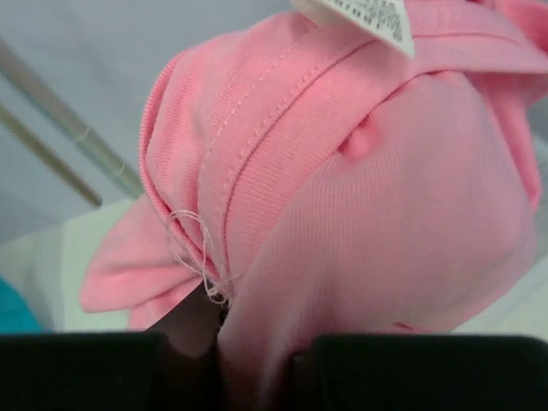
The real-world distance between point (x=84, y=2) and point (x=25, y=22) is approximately 72 mm.
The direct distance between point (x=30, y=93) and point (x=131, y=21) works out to 212 mm.
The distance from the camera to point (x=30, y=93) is 317 mm.
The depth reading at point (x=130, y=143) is 624 mm.
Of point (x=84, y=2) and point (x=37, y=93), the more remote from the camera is point (x=84, y=2).
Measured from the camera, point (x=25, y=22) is 452 mm away.
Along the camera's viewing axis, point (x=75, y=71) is 513 mm out.
